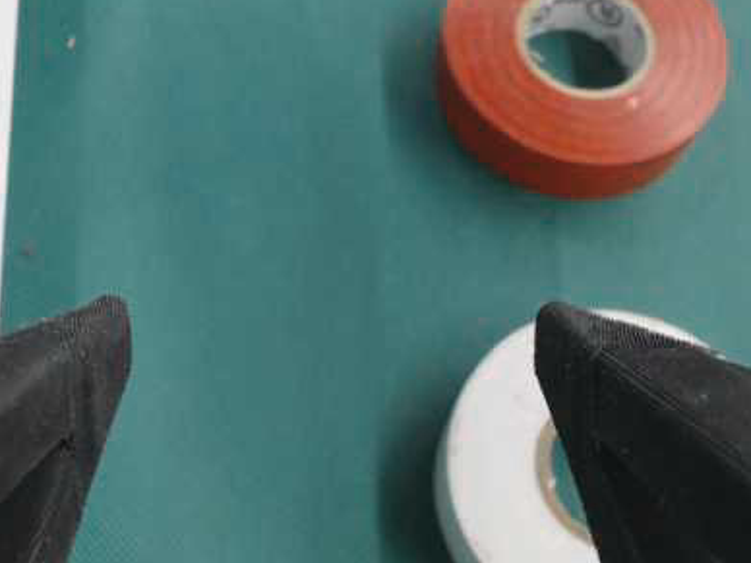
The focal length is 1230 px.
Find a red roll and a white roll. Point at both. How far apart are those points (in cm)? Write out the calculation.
Red roll: pixel (479, 72), depth ≈ 31.1 cm
White roll: pixel (486, 500), depth ≈ 26.4 cm
Offset in the image plane ≈ 10.0 cm
Depth offset = 31.1 − 26.4 = 4.7 cm
Distance = √(offset in the image plane² + depth offset²) = √(10.0² + 4.7²) = 11.0 cm
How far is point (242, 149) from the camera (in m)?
0.319
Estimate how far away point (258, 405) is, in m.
0.290
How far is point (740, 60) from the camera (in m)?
0.345
